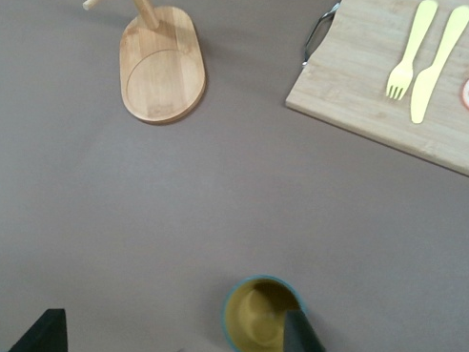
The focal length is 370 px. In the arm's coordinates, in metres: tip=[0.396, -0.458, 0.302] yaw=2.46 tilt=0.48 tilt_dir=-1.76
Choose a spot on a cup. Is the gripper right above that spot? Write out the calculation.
Cup: pixel (260, 317)
Spot straight below the gripper: (251, 322)
Error right in the image ~ 0.011 m
Error up in the image ~ 0.005 m
Image right, in the arm's axes = (cos(yaw), sin(yaw)) = (cos(2.46), sin(2.46)) = (-0.777, 0.630)
Image up, in the arm's axes = (-sin(yaw), cos(yaw)) = (-0.630, -0.777)
Move = error right * image right + error up * image up = 0.011 * (-0.777, 0.630) + 0.005 * (-0.630, -0.777) = (-0.012, 0.003) m
New position = tip + move = (0.396, -0.458) + (-0.012, 0.003) = (0.384, -0.455) m
Length of the move = sqrt((-0.012)**2 + 0.003**2) = 0.012 m
Lined up (within 0.02 m)? 0.012 < 0.02, so yes
